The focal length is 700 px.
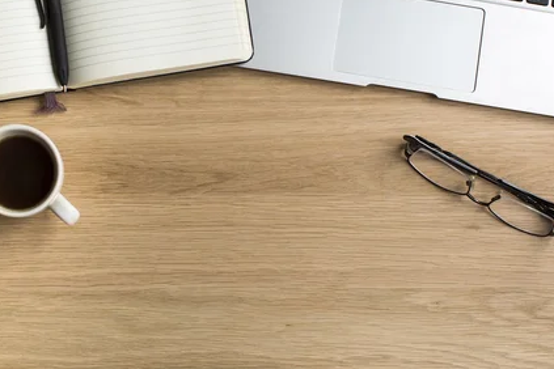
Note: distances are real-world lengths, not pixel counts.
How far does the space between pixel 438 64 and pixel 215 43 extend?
0.24 metres

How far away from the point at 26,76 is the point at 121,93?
10 centimetres

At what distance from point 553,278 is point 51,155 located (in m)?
0.54

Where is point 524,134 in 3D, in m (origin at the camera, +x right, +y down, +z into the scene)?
(0.27, -0.05, 0.77)

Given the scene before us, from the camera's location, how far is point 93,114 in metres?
0.73

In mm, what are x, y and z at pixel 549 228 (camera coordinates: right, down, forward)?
(292, 47, 770)

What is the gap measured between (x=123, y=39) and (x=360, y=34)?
0.83 ft

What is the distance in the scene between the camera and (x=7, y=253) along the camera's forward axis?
27.9 inches

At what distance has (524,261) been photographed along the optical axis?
76 cm

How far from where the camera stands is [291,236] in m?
0.74

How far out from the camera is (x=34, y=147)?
26.9 inches

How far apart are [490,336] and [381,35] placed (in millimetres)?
340

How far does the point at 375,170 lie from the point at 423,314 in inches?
6.3

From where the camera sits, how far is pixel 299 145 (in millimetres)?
749

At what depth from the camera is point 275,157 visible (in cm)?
74

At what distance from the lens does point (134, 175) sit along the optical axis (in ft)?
2.39

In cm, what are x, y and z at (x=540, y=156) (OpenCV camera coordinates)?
(28, -3, 77)

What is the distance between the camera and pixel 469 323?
0.76 metres
